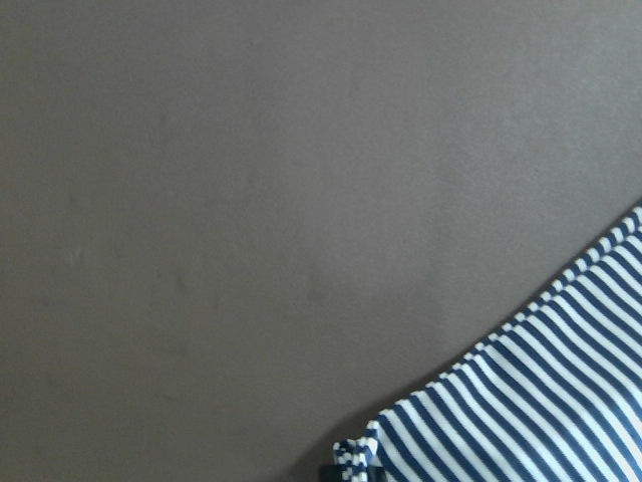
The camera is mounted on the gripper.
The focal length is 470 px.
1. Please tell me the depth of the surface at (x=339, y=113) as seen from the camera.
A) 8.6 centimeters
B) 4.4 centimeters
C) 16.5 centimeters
C) 16.5 centimeters
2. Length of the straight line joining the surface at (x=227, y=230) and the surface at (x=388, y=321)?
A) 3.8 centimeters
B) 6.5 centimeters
B) 6.5 centimeters
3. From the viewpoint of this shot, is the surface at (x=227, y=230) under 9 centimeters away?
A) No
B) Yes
A) No
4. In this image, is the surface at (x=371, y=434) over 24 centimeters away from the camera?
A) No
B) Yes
A) No
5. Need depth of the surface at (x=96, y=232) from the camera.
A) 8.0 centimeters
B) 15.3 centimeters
B) 15.3 centimeters
